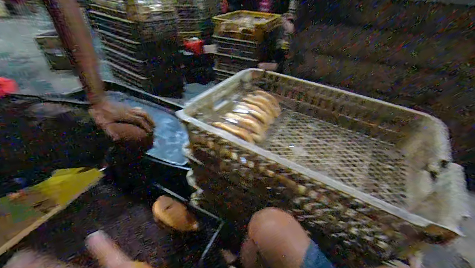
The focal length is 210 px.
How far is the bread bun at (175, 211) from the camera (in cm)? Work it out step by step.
Edge pixels: (153, 204), (198, 228)
Actual size ≈ 14.4 cm
Size in pixels = √((198 - 153)² + (228 - 204)²) = 51 px
Distance from the camera = focal length × actual size / size in pixels = 210 × 14.4 / 51 = 59.3 cm
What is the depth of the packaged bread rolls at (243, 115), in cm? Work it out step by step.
Edge pixels: (263, 90), (234, 135)
Actual size ≈ 18.0 cm
Size in pixels = √((263 - 234)² + (135 - 90)²) = 54 px
Distance from the camera = focal length × actual size / size in pixels = 210 × 18.0 / 54 = 70.0 cm
